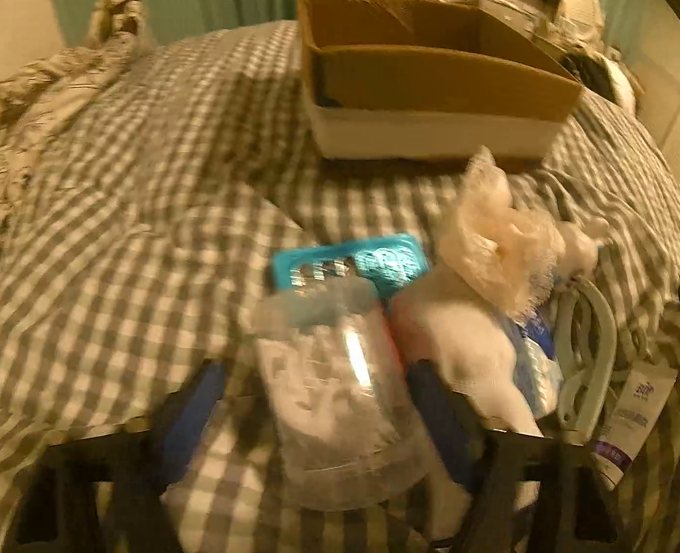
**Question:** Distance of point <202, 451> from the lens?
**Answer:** 10.7 cm

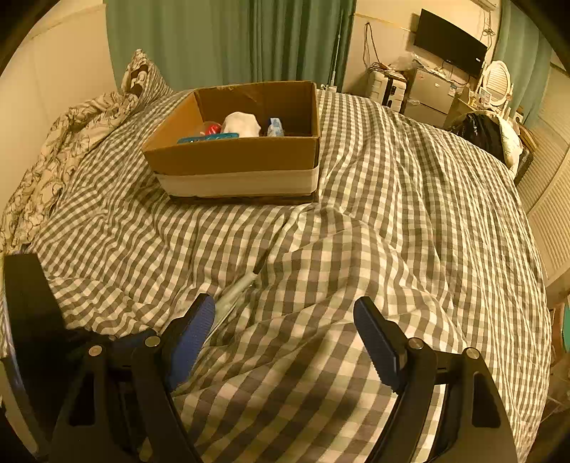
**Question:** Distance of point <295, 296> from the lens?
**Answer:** 18.8 cm

